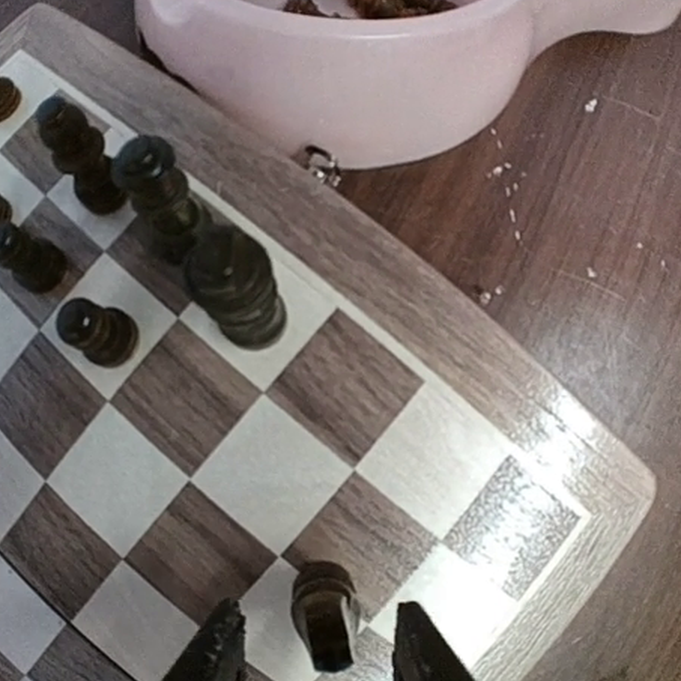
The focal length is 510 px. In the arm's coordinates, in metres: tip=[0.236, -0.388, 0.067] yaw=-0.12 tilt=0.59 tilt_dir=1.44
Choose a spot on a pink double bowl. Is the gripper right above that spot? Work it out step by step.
Pink double bowl: at (381, 92)
Where the gripper would land: (321, 625)
Gap right in the image ≈ 0.017 m
Gap up in the image ≈ 0.136 m
Image right, in the arm's axes = (cos(yaw), sin(yaw)) = (cos(-0.12), sin(-0.12)) = (0.993, -0.120)
Image up, in the arm's axes = (-sin(yaw), cos(yaw)) = (0.120, 0.993)
Move = gap right × image right + gap up × image up = 0.017 × (0.993, -0.120) + 0.136 × (0.120, 0.993) = (0.033, 0.133) m
Goal = tip + move = (0.236, -0.388) + (0.033, 0.133) = (0.269, -0.255) m
Length of the move = √(0.033² + 0.133²) = 0.137 m
Lined up (within 0.02 m)? 0.137 ≥ 0.02, so no
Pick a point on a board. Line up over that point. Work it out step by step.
Board: at (39, 511)
Where the gripper would land: (321, 625)
Gap right in the image ≈ -0.078 m
Gap up in the image ≈ 0.015 m
Image right, in the arm's axes = (cos(yaw), sin(yaw)) = (cos(-0.12), sin(-0.12)) = (0.993, -0.120)
Image up, in the arm's axes = (-sin(yaw), cos(yaw)) = (0.120, 0.993)
Move = gap right × image right + gap up × image up = -0.078 × (0.993, -0.120) + 0.015 × (0.120, 0.993) = (-0.076, 0.024) m
Goal = tip + move = (0.236, -0.388) + (-0.076, 0.024) = (0.160, -0.364) m
Length of the move = √((-0.076)² + 0.024²) = 0.080 m
Lined up to begin with (within 0.02 m)? 0.080 ≥ 0.02, so no
